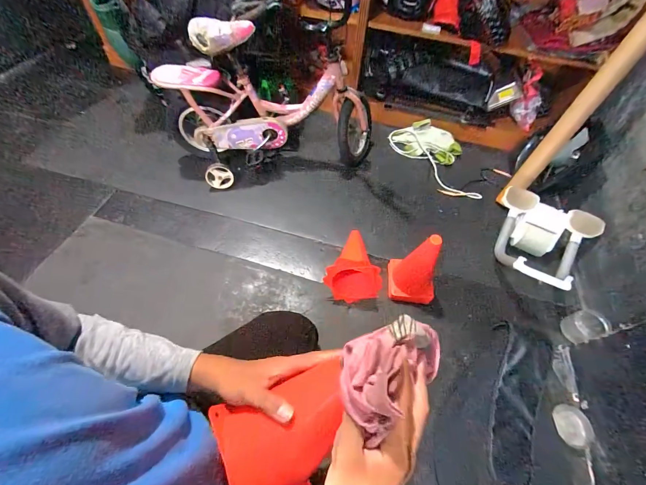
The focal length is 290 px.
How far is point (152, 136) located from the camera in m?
1.374

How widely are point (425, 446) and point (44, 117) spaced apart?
2146 mm

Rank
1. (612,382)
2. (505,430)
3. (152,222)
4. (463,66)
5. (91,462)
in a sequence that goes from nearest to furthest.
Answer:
(91,462)
(505,430)
(612,382)
(152,222)
(463,66)

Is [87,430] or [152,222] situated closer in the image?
[87,430]

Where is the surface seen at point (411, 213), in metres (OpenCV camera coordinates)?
(0.351, -0.115, 1.163)

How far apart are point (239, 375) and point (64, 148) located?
5.690 feet

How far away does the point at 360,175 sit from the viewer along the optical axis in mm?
1225

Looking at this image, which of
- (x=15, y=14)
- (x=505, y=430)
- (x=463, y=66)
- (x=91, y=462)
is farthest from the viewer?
(x=15, y=14)

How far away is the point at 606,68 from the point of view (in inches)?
34.80

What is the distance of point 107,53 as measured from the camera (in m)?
1.572

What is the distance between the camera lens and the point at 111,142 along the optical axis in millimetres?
1428

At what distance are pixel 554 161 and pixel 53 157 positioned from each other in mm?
2297

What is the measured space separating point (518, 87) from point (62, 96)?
2208 mm

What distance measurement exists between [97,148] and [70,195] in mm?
462

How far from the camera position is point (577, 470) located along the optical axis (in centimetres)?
73.9

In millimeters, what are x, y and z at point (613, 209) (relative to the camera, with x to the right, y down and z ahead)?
(907, -104, 915)

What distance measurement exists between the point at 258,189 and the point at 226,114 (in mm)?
302

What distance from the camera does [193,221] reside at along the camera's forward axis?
3.657 feet

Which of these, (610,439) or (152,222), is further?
(152,222)

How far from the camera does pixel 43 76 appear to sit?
4.915 feet

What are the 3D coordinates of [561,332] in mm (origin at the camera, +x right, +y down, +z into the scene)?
(741, 280, 912)

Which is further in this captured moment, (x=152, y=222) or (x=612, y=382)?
(x=152, y=222)

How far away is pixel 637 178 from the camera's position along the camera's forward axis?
0.875 meters
